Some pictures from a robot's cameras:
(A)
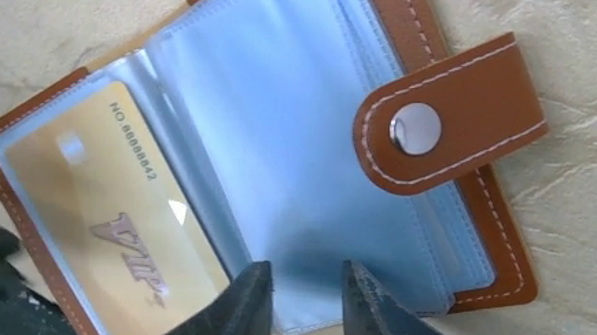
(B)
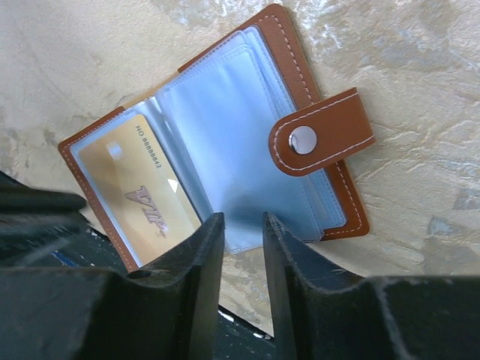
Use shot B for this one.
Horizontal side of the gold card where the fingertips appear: right
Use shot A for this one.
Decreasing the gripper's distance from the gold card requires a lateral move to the left.
